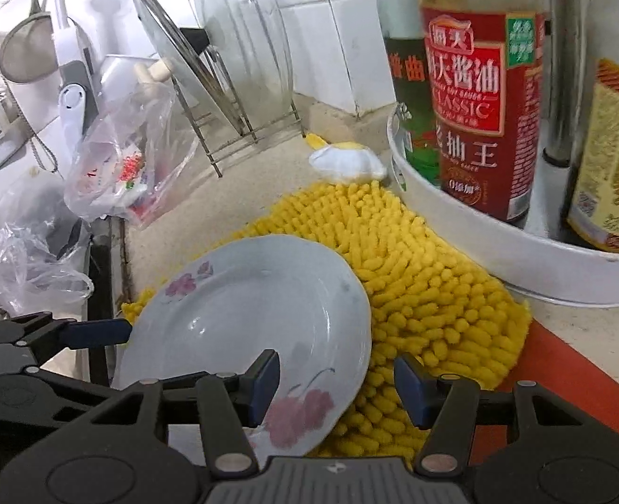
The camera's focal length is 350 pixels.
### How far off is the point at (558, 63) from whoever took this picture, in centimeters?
roughly 19 centimeters

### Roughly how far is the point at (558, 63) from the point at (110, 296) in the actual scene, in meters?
roughly 0.47 meters

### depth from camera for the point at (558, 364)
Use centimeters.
roughly 16 centimeters

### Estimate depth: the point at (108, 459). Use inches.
roughly 2 inches

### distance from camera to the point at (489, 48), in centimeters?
roughly 12 centimeters

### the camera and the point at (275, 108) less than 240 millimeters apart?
no

